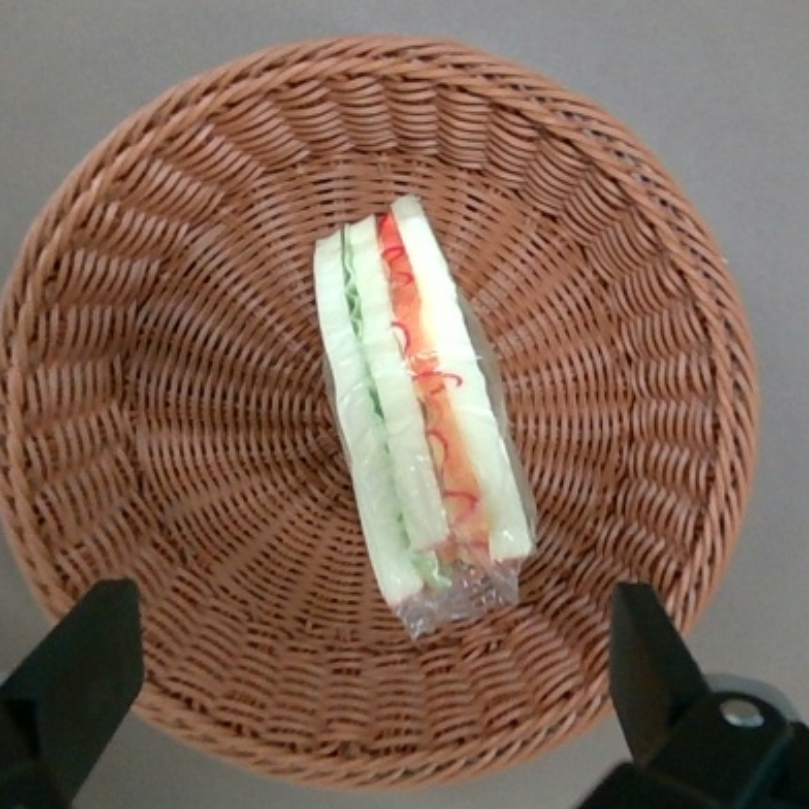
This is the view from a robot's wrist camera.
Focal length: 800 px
Input: In gripper-forward terms, how far away is the wrapped sandwich at x=413, y=403 from the tips?
Output: 0.094 m.
Input: Up or down, and how much, to bring the fingers in line with the wrapped sandwich at x=413, y=403 in the wrist camera picture?
Output: Up 0.017 m.
Input: Under 0.098 m from my fingertips to the basket at x=149, y=391? Write 1 for yes and 0 for no.
Output: 0
Input: Could you tell me how far to the left or right the wrapped sandwich at x=413, y=403 is from the fingers?
Output: Right 0.004 m.
